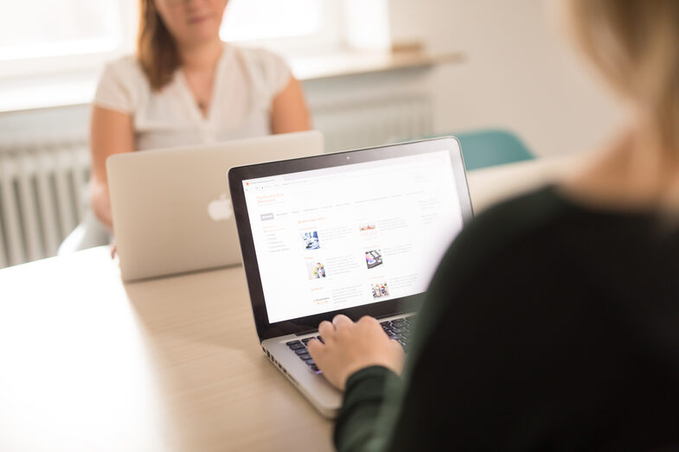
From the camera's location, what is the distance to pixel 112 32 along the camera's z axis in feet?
9.25

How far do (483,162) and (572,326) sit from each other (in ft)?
5.48

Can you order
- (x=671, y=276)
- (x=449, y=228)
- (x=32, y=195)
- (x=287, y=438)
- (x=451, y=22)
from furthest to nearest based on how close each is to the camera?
1. (x=451, y=22)
2. (x=32, y=195)
3. (x=449, y=228)
4. (x=287, y=438)
5. (x=671, y=276)

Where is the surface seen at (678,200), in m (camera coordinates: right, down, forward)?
(0.18, -0.01, 0.38)

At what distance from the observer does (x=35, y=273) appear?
54.9 inches

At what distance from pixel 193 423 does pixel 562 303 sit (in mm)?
486

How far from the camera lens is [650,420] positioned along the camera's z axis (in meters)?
0.43

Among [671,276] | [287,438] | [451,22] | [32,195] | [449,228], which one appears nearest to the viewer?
[671,276]

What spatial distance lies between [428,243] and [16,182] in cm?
204

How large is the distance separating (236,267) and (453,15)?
7.01ft

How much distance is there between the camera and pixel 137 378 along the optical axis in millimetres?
891

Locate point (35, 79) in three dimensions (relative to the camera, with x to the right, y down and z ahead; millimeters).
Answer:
(-1149, -556, 2727)

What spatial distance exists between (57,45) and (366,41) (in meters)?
1.26

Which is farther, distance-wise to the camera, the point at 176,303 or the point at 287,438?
the point at 176,303

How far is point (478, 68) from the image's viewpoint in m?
3.19

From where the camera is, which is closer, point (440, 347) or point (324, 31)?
point (440, 347)

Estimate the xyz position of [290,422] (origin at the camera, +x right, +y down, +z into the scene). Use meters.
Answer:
(-0.05, 0.20, 0.75)

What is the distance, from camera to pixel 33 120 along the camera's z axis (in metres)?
2.56

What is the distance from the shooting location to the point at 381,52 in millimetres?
3057

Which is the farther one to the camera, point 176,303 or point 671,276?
point 176,303

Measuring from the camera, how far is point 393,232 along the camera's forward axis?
1030mm

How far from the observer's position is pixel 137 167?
1226mm

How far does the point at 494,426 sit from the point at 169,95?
5.80ft
